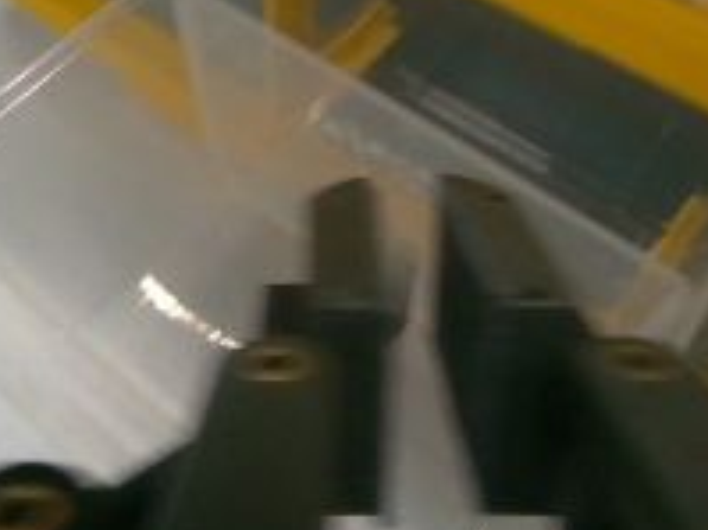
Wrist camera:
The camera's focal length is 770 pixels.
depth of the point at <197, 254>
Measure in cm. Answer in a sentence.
The z-distance from the camera to the point at <197, 254> is 23.8cm.
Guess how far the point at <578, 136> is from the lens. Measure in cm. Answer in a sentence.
The z-distance from the camera to the point at <578, 136> is 23.9cm.
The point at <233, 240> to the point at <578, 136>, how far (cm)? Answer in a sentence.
The straight-line distance between the point at <233, 240> and the point at <578, 136> is 11.2cm.
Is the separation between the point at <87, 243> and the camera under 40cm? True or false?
true
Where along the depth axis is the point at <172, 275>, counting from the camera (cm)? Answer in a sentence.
The point at <172, 275> sits 23.4cm from the camera.
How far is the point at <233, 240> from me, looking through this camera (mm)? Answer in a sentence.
In this image, the depth of the point at <233, 240> is roughly 241mm.
